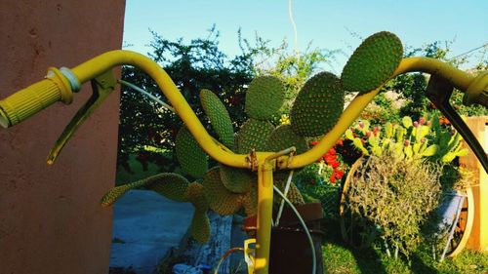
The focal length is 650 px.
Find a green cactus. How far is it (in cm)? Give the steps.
Pixel: (267, 137)
Endpoints: (103, 205), (399, 56)
Apparent span = sqrt((399 - 103)**2 + (205 - 56)**2) = 331 px
True span ~ 69.6 cm
Depth = focal length * true span / apparent span = 650 * 69.6 / 331 = 136.7 cm
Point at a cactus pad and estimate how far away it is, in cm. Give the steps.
Pixel: (153, 183)
Endpoints: (103, 195), (187, 183)
Apparent span = sqrt((187 - 103)**2 + (195 - 183)**2) = 85 px
True span ~ 18.1 cm
Depth = focal length * true span / apparent span = 650 * 18.1 / 85 = 138.4 cm
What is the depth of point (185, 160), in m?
1.434
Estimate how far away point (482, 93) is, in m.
1.117
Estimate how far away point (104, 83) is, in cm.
118.7
